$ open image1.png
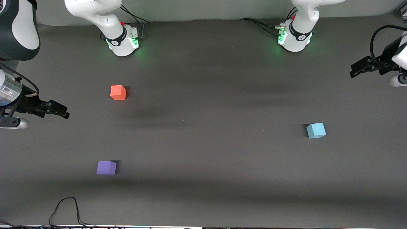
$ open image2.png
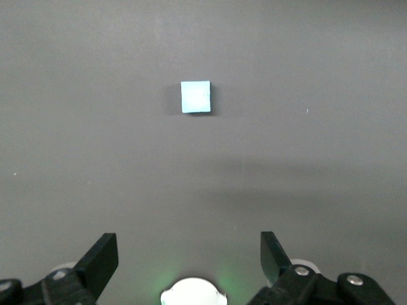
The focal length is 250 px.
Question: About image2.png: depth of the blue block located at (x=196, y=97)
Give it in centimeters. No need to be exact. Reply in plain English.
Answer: 50 cm, roughly.

